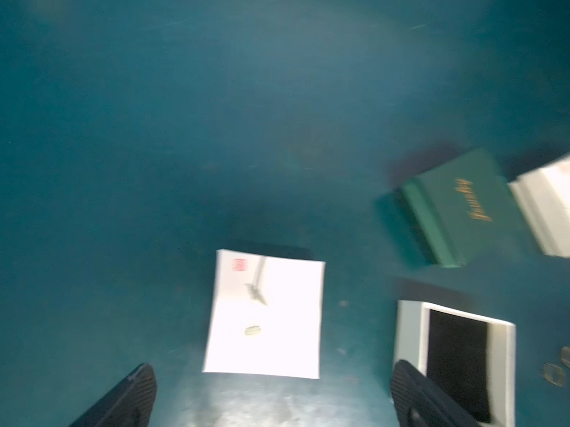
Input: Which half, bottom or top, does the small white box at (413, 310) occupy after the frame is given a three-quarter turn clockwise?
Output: top
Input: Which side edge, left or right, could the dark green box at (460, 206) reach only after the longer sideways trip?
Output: left
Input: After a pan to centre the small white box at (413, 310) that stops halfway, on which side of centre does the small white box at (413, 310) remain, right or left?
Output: right
